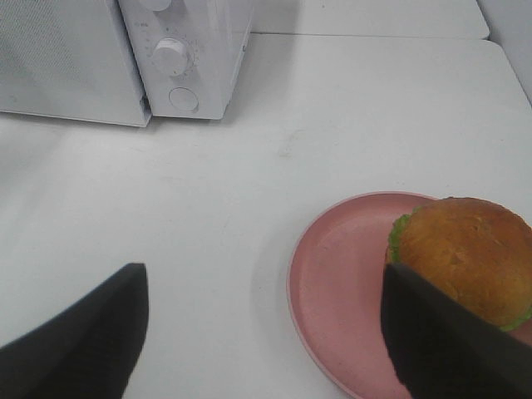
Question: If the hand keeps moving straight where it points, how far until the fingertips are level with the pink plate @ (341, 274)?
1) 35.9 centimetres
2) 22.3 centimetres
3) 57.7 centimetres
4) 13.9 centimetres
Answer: 2)

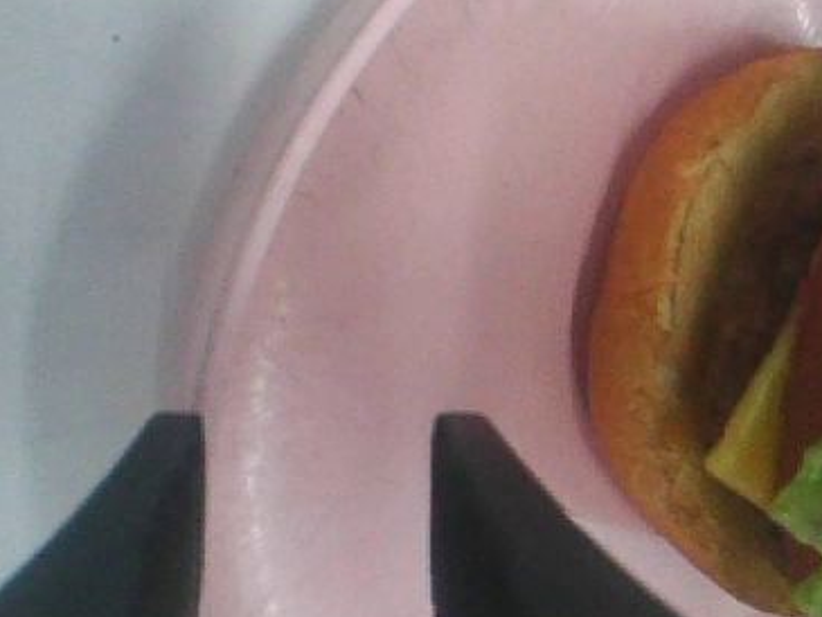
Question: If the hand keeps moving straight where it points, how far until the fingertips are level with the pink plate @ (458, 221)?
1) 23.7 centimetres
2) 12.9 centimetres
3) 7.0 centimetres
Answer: 3)

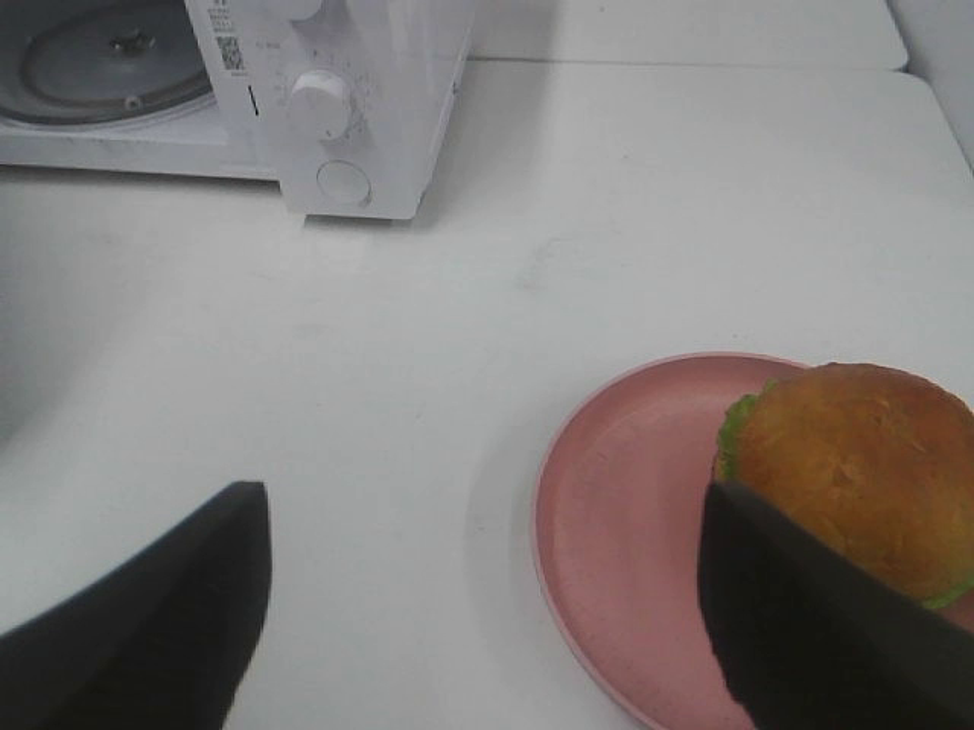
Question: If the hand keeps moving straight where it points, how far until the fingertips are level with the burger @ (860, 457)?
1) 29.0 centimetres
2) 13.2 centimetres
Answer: 2)

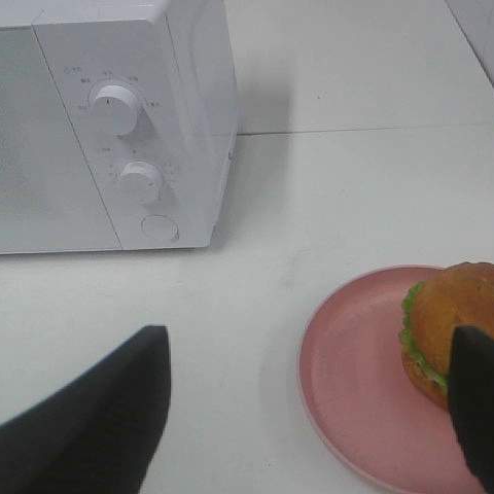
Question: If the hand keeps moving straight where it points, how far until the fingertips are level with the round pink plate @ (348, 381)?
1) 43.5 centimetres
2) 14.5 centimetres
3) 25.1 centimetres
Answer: 3)

